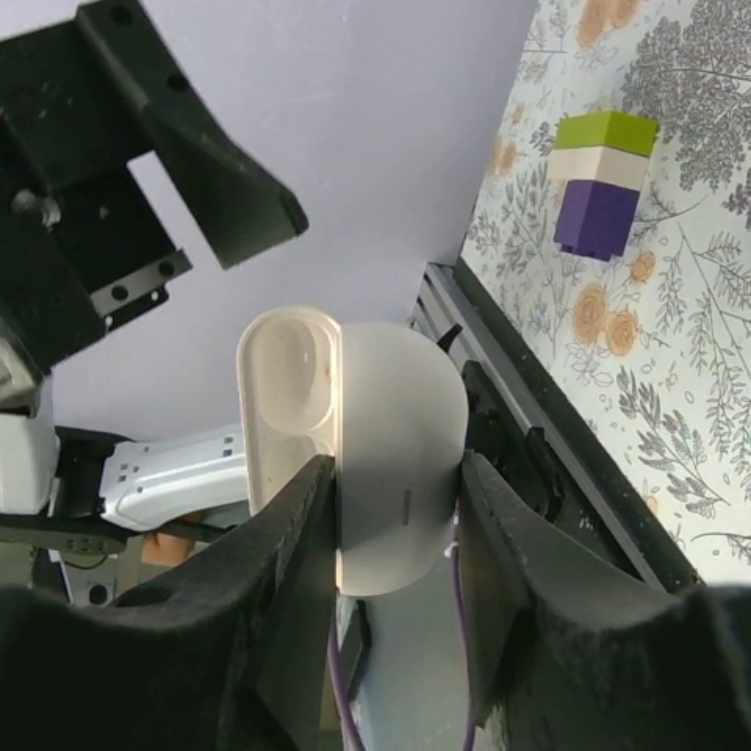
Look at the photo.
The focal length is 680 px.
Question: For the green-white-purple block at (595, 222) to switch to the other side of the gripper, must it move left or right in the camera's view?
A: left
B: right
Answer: A

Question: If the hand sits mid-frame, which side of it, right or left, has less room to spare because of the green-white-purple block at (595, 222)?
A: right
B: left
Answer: A

